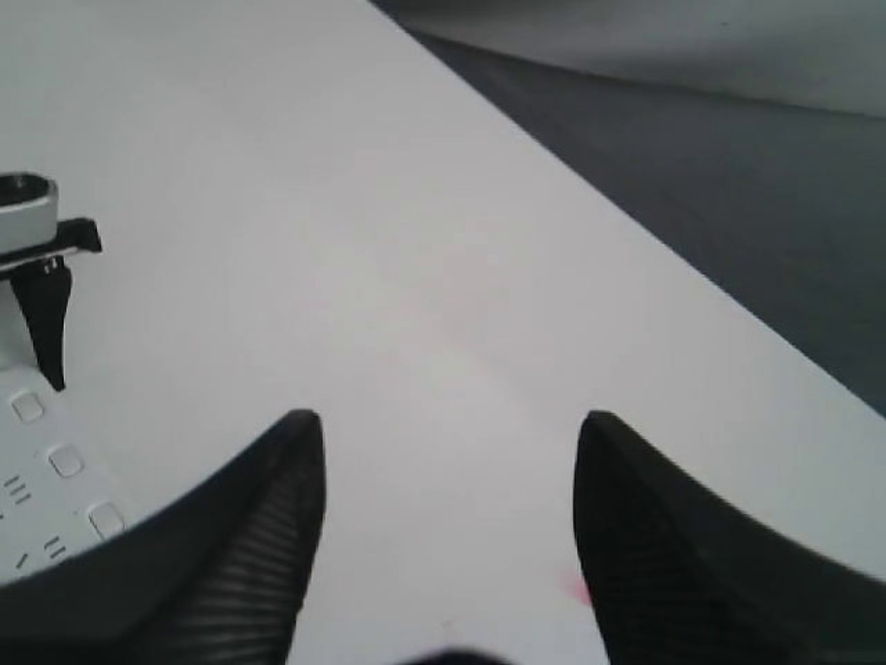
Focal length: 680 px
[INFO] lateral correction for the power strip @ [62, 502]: left
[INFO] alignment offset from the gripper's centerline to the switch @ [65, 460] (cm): 20 left, then 14 down
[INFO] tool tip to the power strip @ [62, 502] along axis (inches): 8
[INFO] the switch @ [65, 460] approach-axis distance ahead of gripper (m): 0.23
